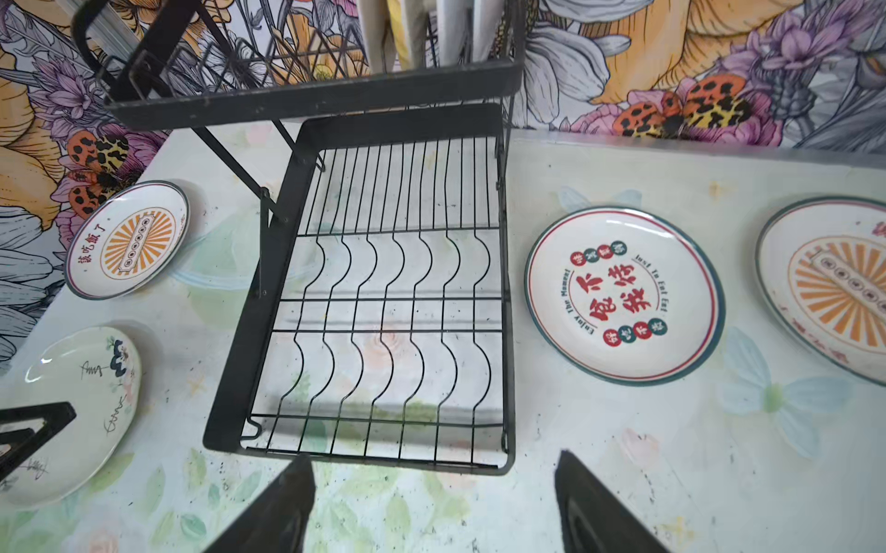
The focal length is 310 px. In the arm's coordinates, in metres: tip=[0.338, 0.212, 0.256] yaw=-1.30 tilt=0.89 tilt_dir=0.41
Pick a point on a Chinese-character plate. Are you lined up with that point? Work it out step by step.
Chinese-character plate: pixel (623, 296)
Where the gripper would land if lowered vertically: (469, 446)
Gap right in the image ≈ 0.181 m
Gap up in the image ≈ 0.144 m
Image right, in the arm's axes = (cos(yaw), sin(yaw)) = (cos(-1.30), sin(-1.30)) = (0.267, -0.964)
Image up, in the arm's axes = (-sin(yaw), cos(yaw)) = (0.964, 0.267)
Move = gap right × image right + gap up × image up = 0.181 × (0.267, -0.964) + 0.144 × (0.964, 0.267) = (0.187, -0.136) m
Goal = tip + move = (0.338, 0.212) + (0.187, -0.136) = (0.525, 0.076) m
Length of the move = √(0.187² + (-0.136)²) = 0.231 m
Lined up (within 0.02 m)? 0.231 ≥ 0.02, so no
